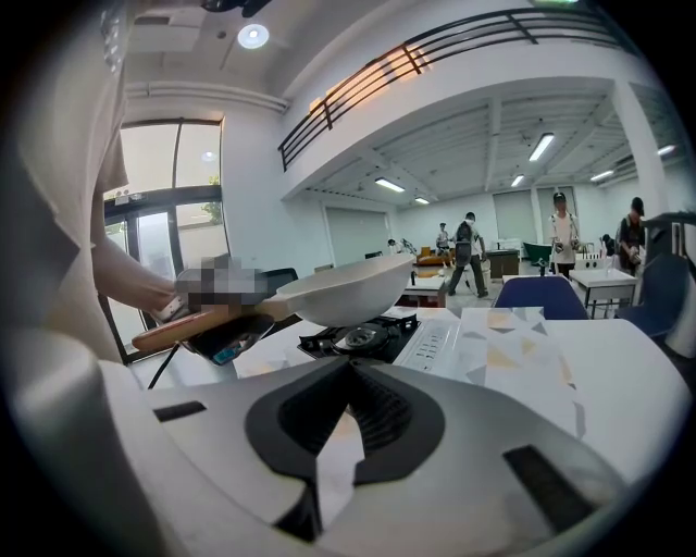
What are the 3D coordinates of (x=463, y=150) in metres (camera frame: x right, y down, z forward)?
(2.249, -2.462, 2.373)

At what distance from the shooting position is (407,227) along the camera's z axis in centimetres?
609.2

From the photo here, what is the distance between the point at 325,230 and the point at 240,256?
2.24m

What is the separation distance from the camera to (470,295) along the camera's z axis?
2956 millimetres

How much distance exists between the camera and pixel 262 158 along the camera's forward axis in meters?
2.97

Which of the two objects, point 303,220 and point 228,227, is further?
point 303,220

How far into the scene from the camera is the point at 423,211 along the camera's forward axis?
569.5cm

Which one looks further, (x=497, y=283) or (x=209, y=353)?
(x=497, y=283)

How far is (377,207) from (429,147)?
3.63 metres

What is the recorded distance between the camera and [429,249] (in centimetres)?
586.0

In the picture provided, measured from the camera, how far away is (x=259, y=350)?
504 millimetres

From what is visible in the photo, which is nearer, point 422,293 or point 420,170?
point 422,293

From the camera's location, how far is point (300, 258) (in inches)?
148.15

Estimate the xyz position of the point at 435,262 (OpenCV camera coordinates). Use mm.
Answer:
(2946, -447, 5243)

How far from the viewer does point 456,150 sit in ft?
7.89

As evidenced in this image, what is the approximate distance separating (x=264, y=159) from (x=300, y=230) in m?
1.86

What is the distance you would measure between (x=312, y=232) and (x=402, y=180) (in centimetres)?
273.1

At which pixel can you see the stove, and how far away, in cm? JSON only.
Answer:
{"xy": [364, 338], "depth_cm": 34.5}
